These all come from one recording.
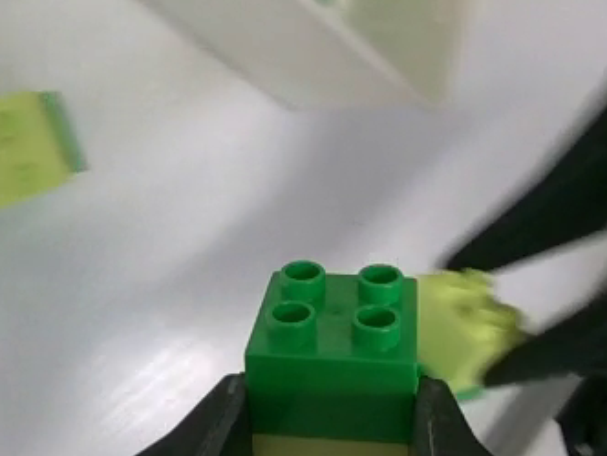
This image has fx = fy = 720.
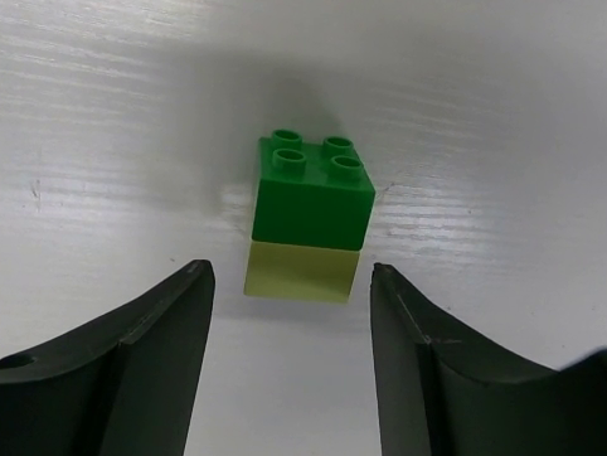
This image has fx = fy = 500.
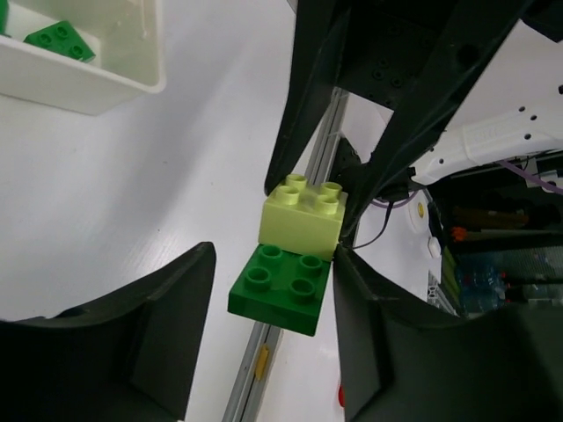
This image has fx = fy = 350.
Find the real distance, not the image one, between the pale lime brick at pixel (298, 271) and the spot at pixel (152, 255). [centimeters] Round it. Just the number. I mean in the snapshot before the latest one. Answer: 6
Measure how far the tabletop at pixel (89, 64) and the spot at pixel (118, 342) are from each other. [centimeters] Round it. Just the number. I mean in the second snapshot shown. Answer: 9
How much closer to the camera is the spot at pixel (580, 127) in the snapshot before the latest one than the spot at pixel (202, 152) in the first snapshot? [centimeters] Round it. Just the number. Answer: 20
